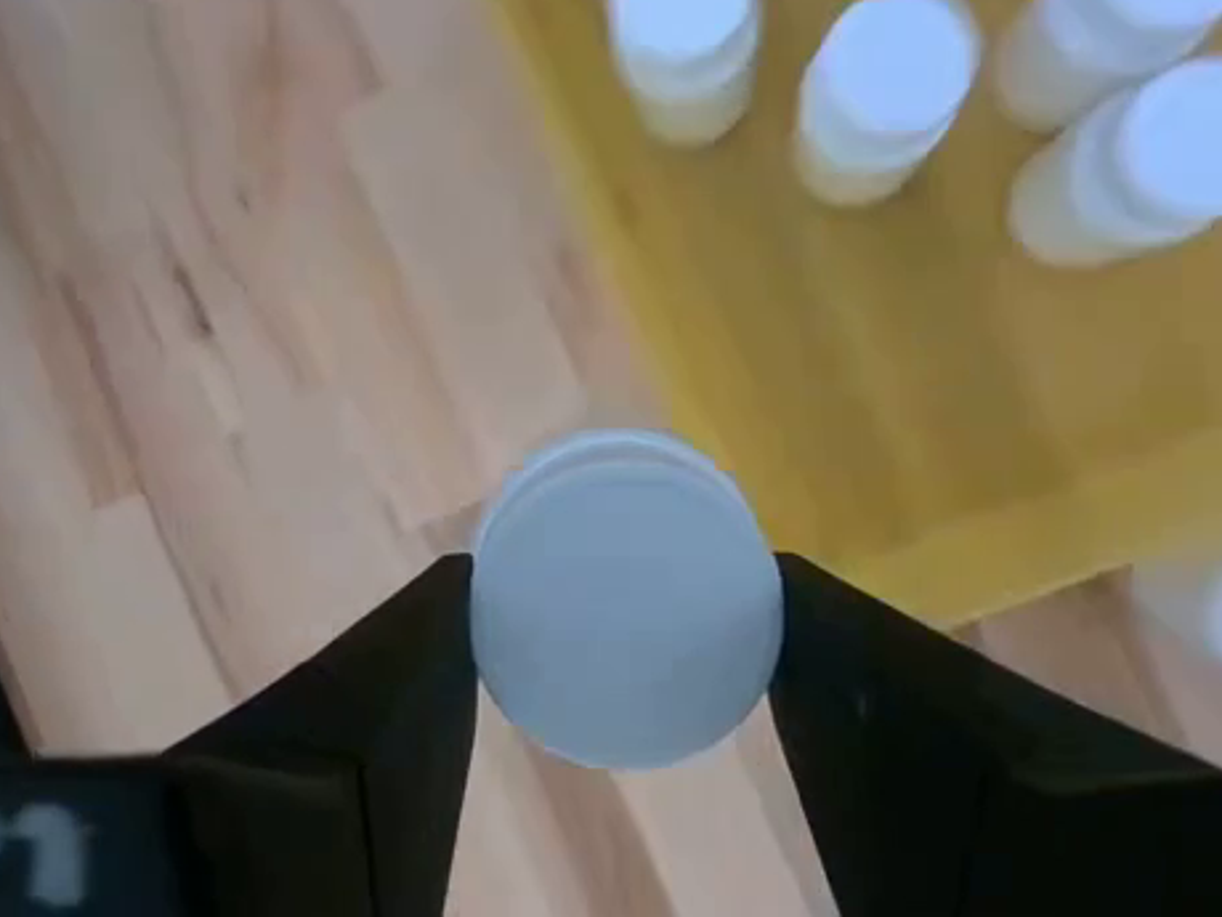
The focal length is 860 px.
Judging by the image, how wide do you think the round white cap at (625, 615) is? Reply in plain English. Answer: To fit around the round white cap at (625, 615), the fingers should spread 3.4 centimetres.
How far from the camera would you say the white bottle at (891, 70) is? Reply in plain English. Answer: The photo places the white bottle at (891, 70) at a depth of 20.4 centimetres.
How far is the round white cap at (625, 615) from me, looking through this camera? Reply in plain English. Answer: The round white cap at (625, 615) appears at a camera distance of 9.6 centimetres.
